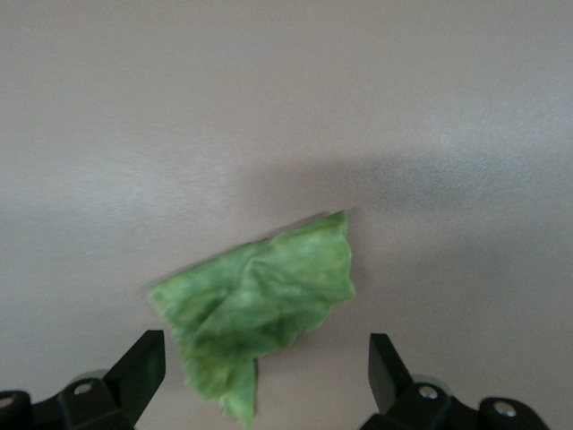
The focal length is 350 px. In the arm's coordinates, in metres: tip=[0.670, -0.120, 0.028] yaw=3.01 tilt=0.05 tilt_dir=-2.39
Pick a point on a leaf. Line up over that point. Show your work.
Leaf: pixel (259, 299)
Going straight down, the gripper lands at: (268, 333)
Offset right in the picture ≈ -0.004 m
Offset up in the picture ≈ 0.019 m
Picture right, in the arm's axes = (cos(yaw), sin(yaw)) = (cos(3.01), sin(3.01)) = (-0.991, 0.131)
Picture up, in the arm's axes = (-sin(yaw), cos(yaw)) = (-0.131, -0.991)
Move = offset right * picture right + offset up * picture up = -0.004 * (-0.991, 0.131) + 0.019 * (-0.131, -0.991) = (0.001, -0.019) m
Goal = tip + move = (0.670, -0.120) + (0.001, -0.019) = (0.671, -0.139) m
Distance to move = sqrt(0.001^2 + (-0.019)^2) = 0.019 m
Lined up to begin with (within 0.02 m)? 0.019 < 0.02, so yes
